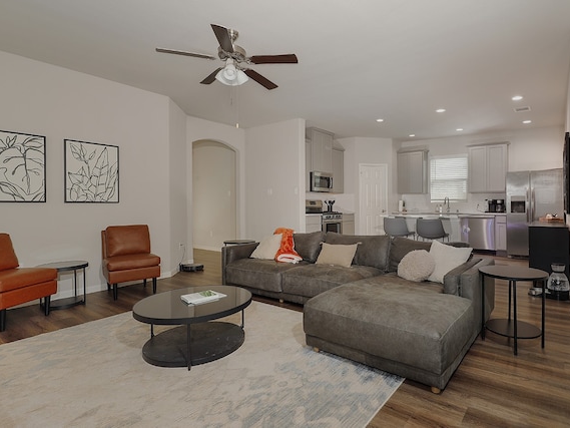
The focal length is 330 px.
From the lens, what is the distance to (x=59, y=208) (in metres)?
4.00

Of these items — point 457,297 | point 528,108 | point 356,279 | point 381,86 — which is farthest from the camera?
point 528,108

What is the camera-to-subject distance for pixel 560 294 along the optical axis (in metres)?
4.01

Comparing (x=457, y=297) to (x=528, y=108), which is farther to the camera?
(x=528, y=108)

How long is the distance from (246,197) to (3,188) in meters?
4.37

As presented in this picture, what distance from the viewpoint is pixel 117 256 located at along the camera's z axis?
166 inches

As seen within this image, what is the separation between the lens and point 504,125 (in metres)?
7.14

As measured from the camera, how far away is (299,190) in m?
6.33

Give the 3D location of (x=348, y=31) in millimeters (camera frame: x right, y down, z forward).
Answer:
(609, -1770, 3216)

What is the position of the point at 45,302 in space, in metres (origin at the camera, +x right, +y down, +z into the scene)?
(-2.53, 0.93, 3.35)

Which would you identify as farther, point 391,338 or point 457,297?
point 457,297

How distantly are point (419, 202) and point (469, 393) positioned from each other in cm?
734

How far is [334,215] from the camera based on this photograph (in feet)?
24.4

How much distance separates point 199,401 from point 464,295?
6.80 ft

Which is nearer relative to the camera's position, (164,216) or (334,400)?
(334,400)

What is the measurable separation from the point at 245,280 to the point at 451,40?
3434 millimetres

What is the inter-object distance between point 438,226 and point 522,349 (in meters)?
4.02

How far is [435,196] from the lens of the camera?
8.56 metres

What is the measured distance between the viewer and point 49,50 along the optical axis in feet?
11.5

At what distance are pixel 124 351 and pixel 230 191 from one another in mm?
5717

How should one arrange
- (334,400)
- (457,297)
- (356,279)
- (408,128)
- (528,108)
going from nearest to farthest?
(334,400), (457,297), (356,279), (528,108), (408,128)

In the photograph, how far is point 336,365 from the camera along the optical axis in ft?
7.64

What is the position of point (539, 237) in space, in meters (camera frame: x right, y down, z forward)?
(3.28, 0.30, 4.40)
